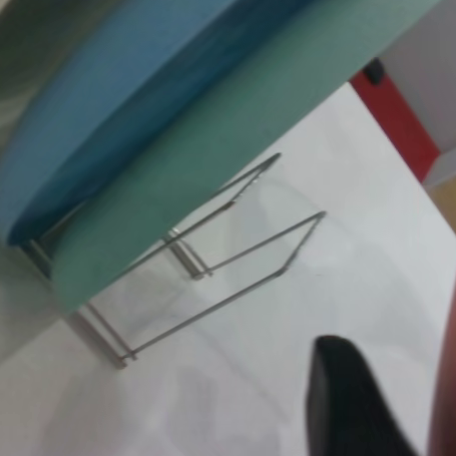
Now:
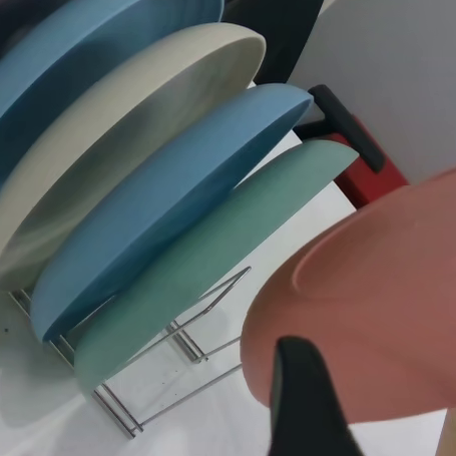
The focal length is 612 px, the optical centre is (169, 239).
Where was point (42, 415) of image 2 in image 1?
[8, 340]
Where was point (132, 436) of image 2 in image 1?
[123, 365]
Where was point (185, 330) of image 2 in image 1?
[185, 240]
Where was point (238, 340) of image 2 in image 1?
[247, 253]
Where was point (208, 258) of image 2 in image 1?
[248, 124]
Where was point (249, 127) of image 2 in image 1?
out of view
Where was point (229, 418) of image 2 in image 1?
[235, 344]
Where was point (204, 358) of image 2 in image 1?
[208, 273]
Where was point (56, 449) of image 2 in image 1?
[27, 383]
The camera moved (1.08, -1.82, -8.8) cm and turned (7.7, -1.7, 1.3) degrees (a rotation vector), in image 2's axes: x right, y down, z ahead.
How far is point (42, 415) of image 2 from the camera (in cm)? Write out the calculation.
Match in image 1: (8, 340)
Lens distortion: small
Without the rotation = (8, 340) rotated by (-7.7, 1.7, -1.3) degrees = (26, 429)
Parallax in x = 26 - 42 = -16 px
Pixels from centre = 26 - 169 = -143 px
Depth = (focal length * move right - pixels from centre * move ahead) / parallax = (612 * 1.08 - (-143) * (-8.8)) / (-16) = (660.96 - 1258.4) / (-16) = -597.44 / (-16) = 37.3 cm
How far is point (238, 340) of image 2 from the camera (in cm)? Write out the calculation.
Match in image 1: (247, 253)
Lens distortion: small
Without the rotation = (247, 253) rotated by (-7.7, 1.7, -1.3) degrees = (268, 334)
Parallax in x = 268 - 238 = 30 px
Pixels from centre = 268 - 169 = 99 px
Depth = (focal length * move right - pixels from centre * move ahead) / parallax = (612 * 1.08 - 99 * (-8.8)) / 30 = (660.96 - (-871.2)) / 30 = 1532.16 / 30 = 51.1 cm
